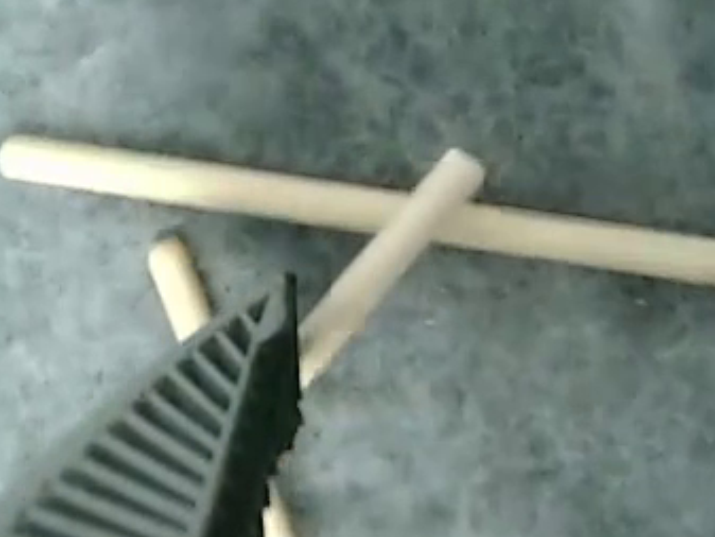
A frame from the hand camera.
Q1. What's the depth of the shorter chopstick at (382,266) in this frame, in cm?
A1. about 12.1 cm

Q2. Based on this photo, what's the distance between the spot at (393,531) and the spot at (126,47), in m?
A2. about 0.075 m

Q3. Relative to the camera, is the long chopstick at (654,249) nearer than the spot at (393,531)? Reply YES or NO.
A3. YES

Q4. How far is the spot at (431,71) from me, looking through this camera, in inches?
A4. about 4.5 in

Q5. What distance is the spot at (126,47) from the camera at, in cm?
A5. about 11.7 cm

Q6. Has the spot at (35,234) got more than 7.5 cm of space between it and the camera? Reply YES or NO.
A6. YES

